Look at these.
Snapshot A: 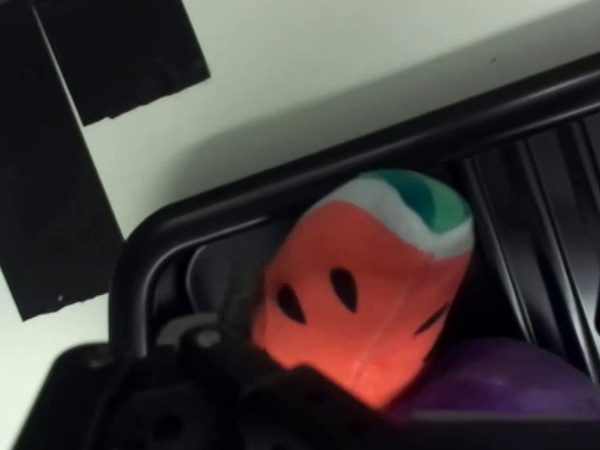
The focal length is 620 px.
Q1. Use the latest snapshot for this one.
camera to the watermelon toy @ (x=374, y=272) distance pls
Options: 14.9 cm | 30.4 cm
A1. 14.9 cm

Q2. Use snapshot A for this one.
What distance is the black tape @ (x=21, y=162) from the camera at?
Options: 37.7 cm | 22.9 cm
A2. 22.9 cm

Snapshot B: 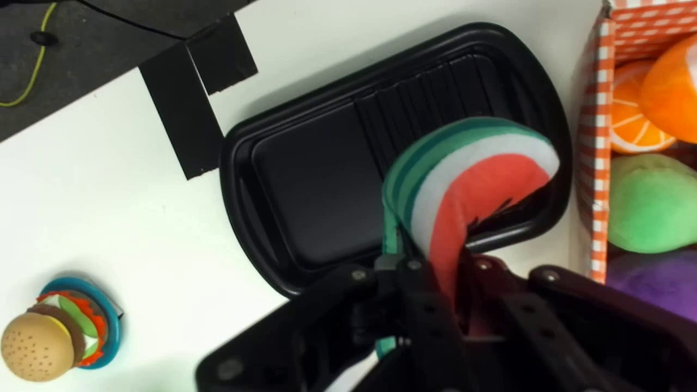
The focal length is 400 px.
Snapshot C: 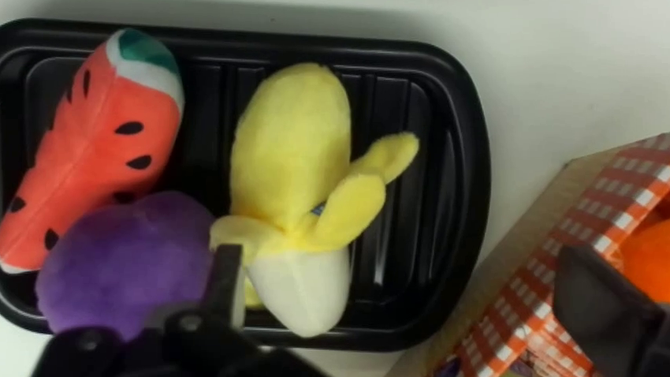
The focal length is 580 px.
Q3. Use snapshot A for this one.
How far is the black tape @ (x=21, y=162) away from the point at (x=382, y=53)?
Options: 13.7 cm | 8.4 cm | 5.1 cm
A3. 13.7 cm

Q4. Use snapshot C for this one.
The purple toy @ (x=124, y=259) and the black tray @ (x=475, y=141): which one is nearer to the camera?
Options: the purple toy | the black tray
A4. the purple toy

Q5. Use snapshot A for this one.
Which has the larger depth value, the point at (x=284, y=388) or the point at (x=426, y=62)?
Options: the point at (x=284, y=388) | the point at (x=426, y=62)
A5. the point at (x=426, y=62)

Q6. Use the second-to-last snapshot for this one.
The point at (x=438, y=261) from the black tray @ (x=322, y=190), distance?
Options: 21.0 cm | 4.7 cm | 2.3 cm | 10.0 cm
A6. 21.0 cm

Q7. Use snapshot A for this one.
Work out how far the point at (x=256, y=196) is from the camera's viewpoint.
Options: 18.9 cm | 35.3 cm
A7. 18.9 cm

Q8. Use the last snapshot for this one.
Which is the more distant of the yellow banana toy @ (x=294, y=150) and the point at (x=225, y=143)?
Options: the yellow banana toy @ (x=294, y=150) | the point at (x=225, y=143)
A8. the point at (x=225, y=143)

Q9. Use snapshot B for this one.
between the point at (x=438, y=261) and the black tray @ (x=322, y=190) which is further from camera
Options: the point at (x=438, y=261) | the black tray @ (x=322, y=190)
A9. the black tray @ (x=322, y=190)

